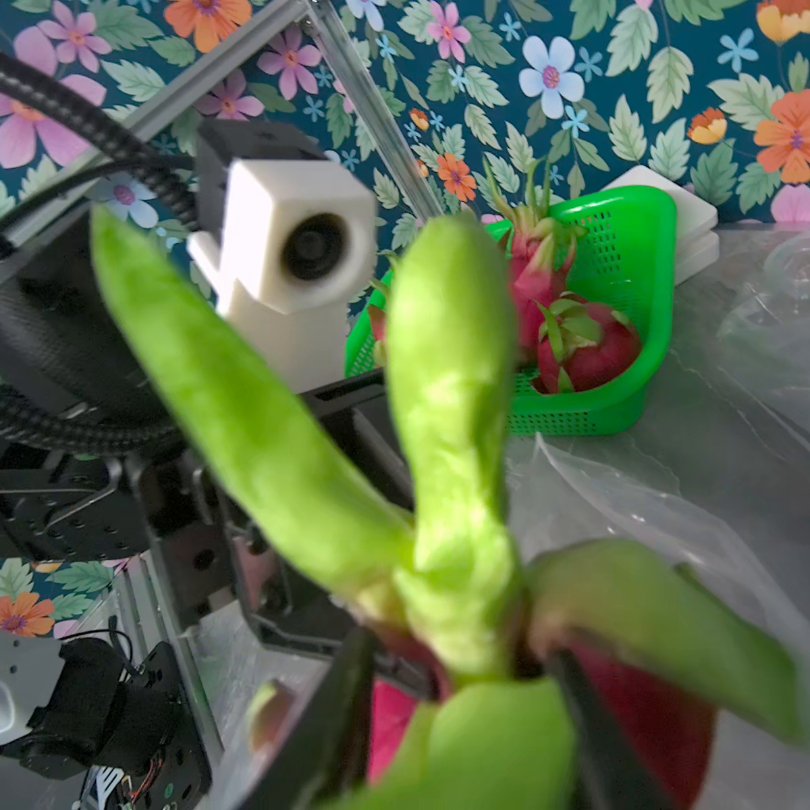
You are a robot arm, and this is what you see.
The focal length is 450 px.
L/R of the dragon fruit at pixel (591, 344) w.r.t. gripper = right
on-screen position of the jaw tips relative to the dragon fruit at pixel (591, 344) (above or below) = below
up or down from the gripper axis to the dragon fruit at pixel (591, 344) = down
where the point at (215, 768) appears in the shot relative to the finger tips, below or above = below
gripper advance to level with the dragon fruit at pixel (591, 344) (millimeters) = 264
